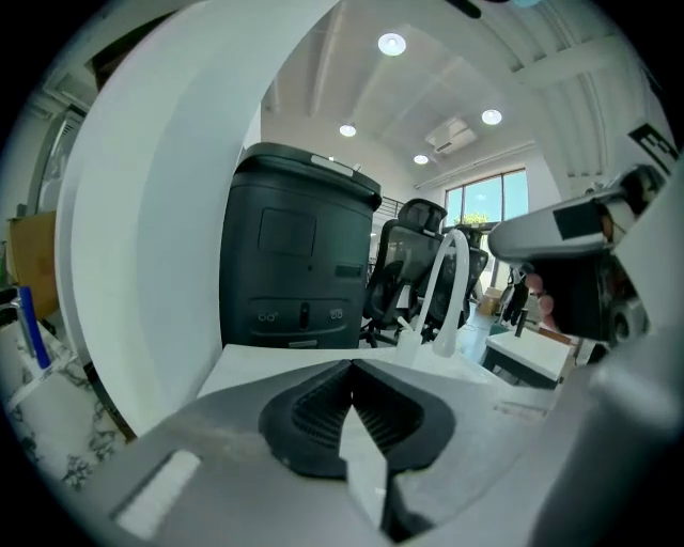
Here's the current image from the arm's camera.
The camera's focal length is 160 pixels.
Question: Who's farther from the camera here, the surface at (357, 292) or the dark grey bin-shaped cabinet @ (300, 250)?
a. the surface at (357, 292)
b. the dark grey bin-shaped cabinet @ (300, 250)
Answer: a. the surface at (357, 292)

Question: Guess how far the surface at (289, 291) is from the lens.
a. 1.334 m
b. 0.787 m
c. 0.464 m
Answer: c. 0.464 m

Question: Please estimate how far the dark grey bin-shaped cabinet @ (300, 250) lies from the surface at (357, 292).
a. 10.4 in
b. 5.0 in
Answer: a. 10.4 in

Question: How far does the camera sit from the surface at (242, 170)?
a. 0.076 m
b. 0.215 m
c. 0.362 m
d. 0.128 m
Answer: c. 0.362 m

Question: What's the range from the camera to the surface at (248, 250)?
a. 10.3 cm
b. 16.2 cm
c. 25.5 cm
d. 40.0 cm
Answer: d. 40.0 cm

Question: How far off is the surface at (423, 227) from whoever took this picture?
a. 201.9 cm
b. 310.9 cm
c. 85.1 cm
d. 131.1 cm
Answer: c. 85.1 cm

